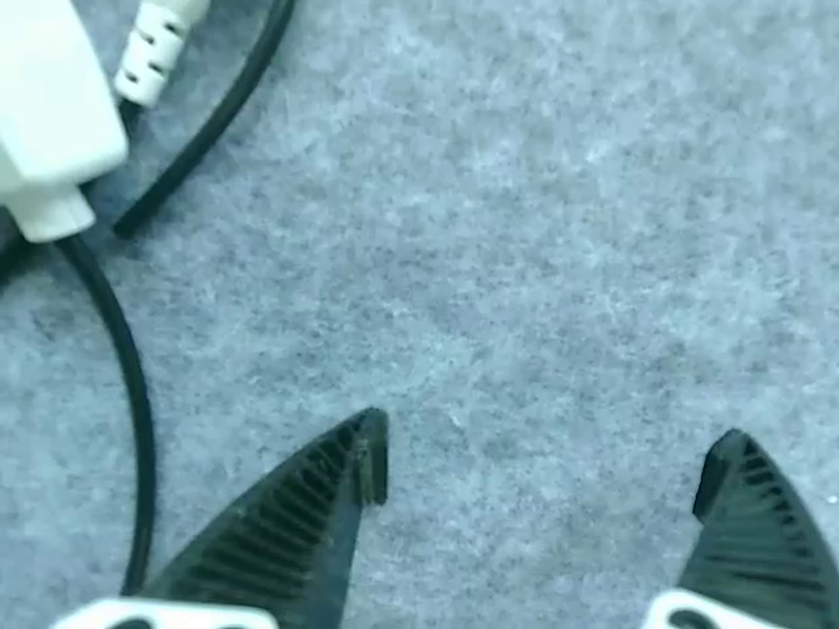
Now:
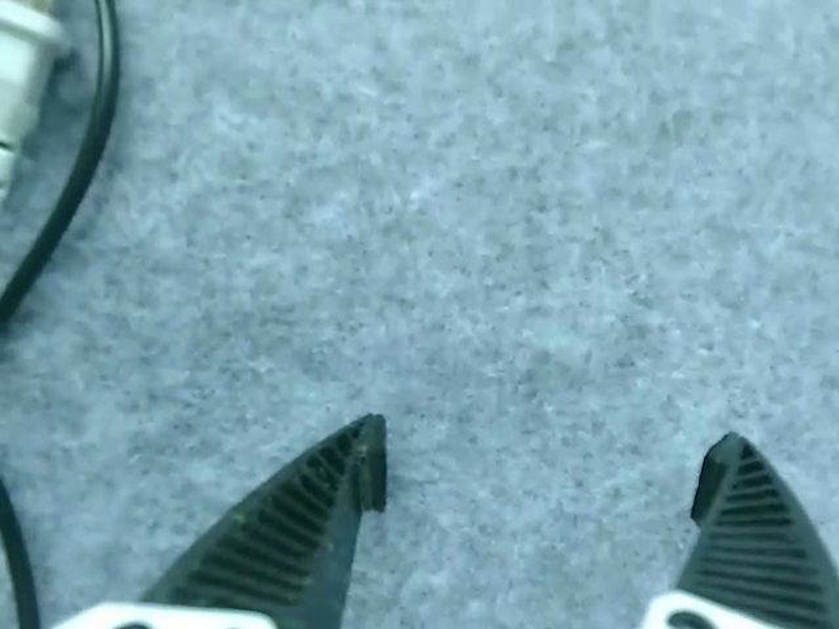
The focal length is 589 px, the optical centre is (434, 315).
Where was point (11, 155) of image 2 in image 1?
[177, 40]
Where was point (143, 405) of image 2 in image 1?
[271, 328]
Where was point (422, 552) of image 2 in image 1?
[523, 525]
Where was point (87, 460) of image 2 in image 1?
[207, 374]
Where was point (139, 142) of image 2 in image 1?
[308, 50]
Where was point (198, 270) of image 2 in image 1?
[347, 198]
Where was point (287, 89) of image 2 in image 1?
[470, 17]
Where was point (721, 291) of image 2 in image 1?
out of view
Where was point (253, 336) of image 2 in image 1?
[391, 276]
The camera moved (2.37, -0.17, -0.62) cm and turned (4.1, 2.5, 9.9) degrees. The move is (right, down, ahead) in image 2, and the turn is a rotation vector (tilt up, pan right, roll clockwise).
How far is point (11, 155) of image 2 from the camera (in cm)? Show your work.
Match in image 1: (177, 40)
Lens distortion: small
Without the rotation = (177, 40) rotated by (-4.1, -2.5, -9.9) degrees = (114, 134)
Parallax in x = 114 - 11 = 103 px
Pixels from centre = 114 - 434 = -320 px
Depth = (focal length * move right - pixels from centre * move ahead) / parallax = (589 * 2.37 - (-320) * (-0.62)) / 103 = (1395.93 - 198.4) / 103 = 1197.53 / 103 = 11.6 cm
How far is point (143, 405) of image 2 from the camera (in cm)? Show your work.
Match in image 1: (271, 328)
Lens distortion: small
Without the rotation = (271, 328) rotated by (-4.1, -2.5, -9.9) degrees = (250, 401)
Parallax in x = 250 - 143 = 107 px
Pixels from centre = 250 - 434 = -184 px
Depth = (focal length * move right - pixels from centre * move ahead) / parallax = (589 * 2.37 - (-184) * (-0.62)) / 107 = (1395.93 - 114.08) / 107 = 1281.85 / 107 = 12.0 cm
